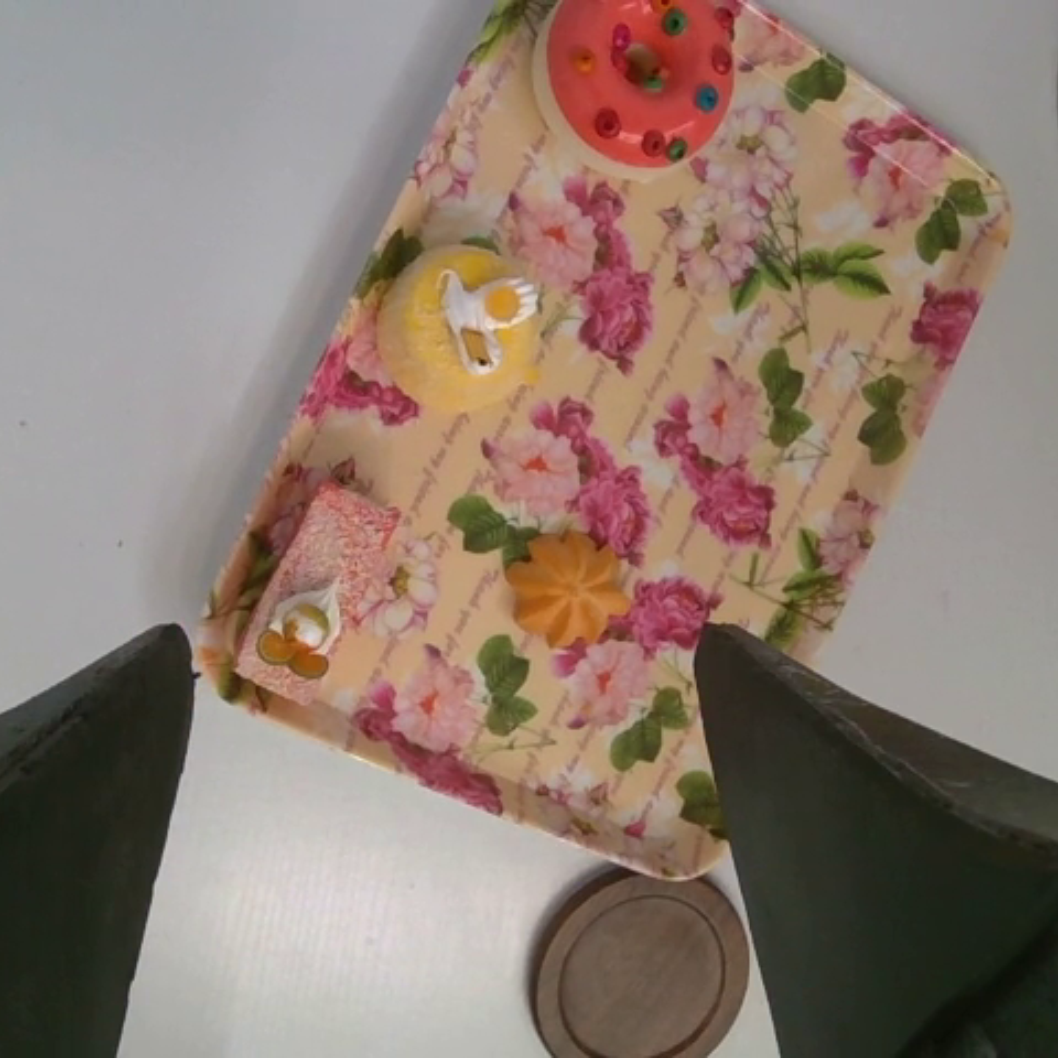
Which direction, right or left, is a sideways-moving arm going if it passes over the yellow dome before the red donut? right
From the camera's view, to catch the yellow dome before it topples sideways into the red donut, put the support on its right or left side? right
